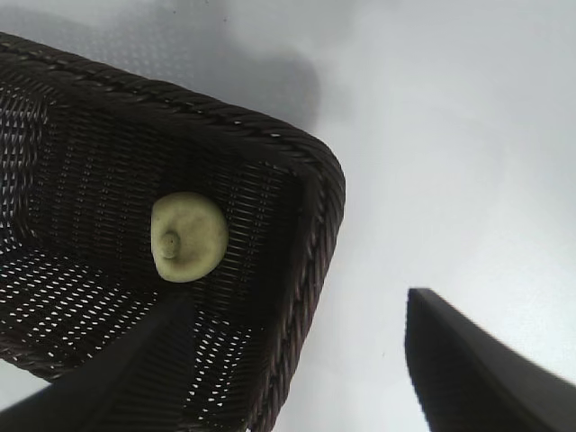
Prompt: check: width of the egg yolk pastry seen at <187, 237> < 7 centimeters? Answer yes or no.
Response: yes

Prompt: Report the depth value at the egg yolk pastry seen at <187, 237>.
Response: ~31.3 centimeters

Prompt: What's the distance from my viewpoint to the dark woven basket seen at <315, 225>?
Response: ~21.8 centimeters

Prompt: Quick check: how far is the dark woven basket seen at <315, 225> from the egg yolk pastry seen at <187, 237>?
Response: ~12.6 centimeters

